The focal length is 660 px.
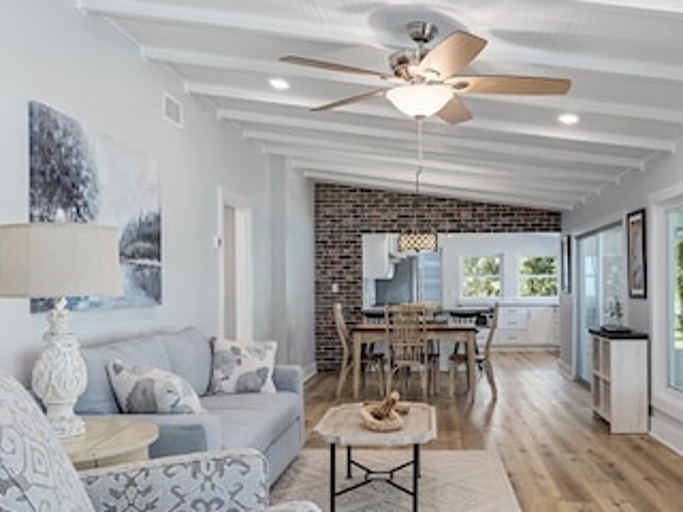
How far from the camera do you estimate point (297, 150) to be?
7361mm

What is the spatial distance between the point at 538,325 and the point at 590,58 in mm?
8434

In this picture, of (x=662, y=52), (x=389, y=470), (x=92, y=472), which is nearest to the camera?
(x=92, y=472)

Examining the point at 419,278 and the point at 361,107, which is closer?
the point at 361,107

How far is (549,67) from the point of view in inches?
137

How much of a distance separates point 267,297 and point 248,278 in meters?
0.69

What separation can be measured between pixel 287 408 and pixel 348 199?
6303 millimetres

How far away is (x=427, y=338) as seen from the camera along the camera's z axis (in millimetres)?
6800

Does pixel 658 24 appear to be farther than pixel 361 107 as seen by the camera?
No

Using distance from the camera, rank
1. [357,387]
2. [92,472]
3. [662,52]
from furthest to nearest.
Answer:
[357,387], [662,52], [92,472]

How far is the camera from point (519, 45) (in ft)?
11.0

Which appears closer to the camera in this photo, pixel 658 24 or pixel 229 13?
pixel 658 24

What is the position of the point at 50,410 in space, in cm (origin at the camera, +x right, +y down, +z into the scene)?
(-106, 58, 256)

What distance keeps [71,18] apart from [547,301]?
9296 millimetres

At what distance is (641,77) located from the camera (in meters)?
3.36

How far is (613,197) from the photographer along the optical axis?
6.55m

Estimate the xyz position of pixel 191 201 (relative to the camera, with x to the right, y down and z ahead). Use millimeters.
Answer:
(-1126, -407, 5275)

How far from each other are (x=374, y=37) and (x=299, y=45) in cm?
64

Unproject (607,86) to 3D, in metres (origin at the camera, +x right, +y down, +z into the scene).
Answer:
(1.55, -0.98, 3.75)

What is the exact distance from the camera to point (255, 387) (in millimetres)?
4388

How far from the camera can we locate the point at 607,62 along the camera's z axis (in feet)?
10.9

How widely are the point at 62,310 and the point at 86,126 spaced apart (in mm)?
1441

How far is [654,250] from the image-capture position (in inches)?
202
